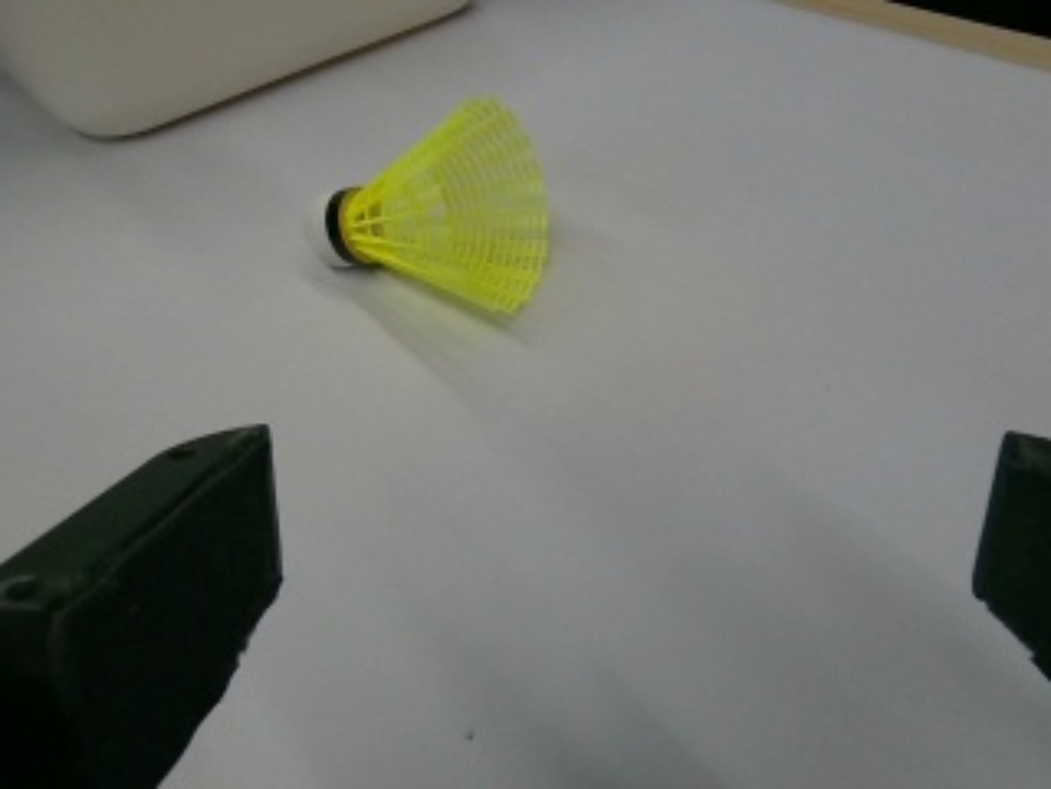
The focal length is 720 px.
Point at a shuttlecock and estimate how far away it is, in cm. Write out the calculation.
Pixel: (451, 205)
Opposite edges: (400, 159), (506, 314)
Apparent size = sqrt((506 - 400)^2 + (314 - 159)^2) = 188 px
Real size ≈ 5.9 cm
Distance = focal length * real size / apparent size = 720 * 5.9 / 188 = 22.6 cm
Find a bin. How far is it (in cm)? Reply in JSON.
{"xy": [188, 57], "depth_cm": 32.9}
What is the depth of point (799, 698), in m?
0.149
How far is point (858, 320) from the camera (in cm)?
22.7
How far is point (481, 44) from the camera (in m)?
0.395
